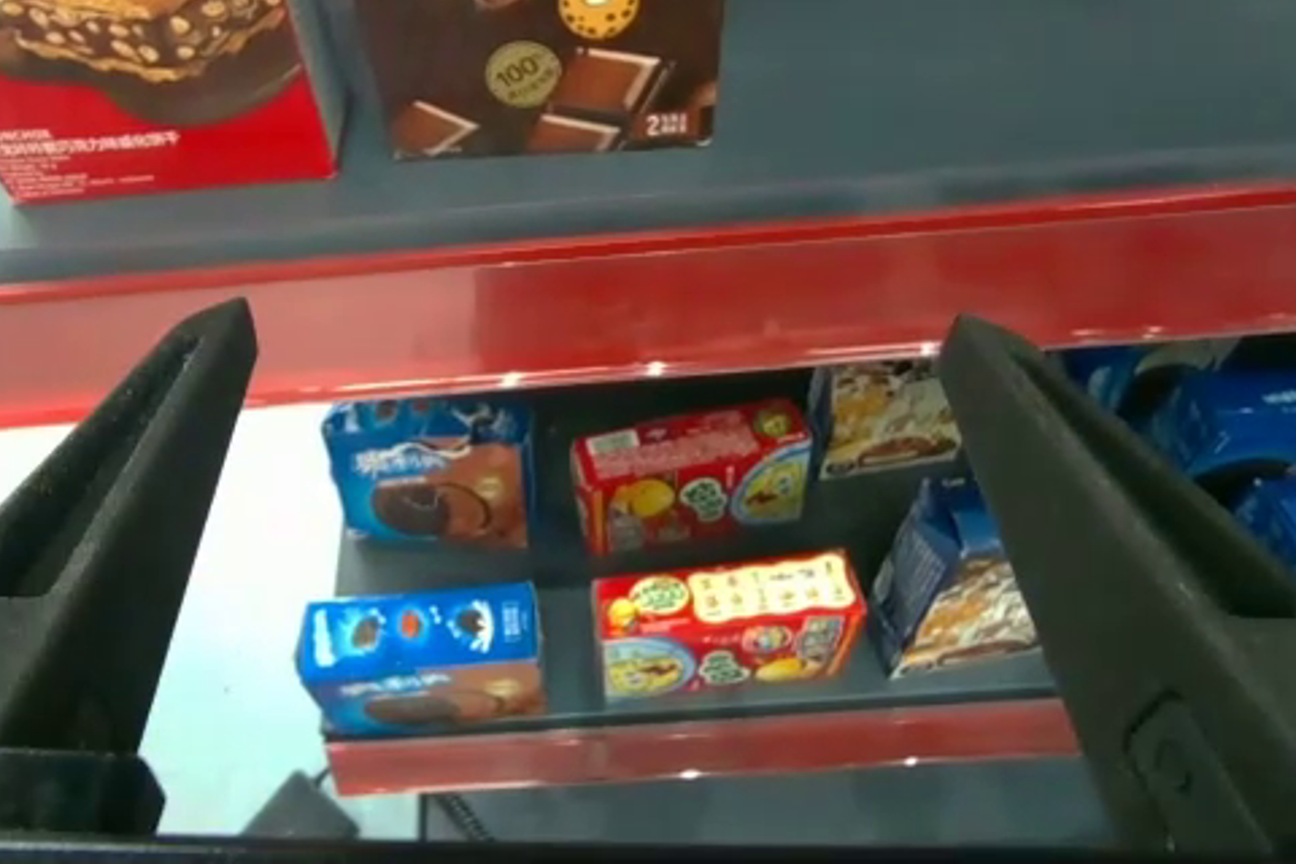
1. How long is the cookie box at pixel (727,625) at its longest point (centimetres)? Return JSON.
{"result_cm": 14.1}
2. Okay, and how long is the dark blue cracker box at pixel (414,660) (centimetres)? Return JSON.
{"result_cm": 12.6}
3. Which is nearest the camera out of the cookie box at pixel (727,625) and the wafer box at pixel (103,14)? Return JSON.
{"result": "wafer box"}
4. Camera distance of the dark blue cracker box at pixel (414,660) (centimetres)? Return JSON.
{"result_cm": 46.4}
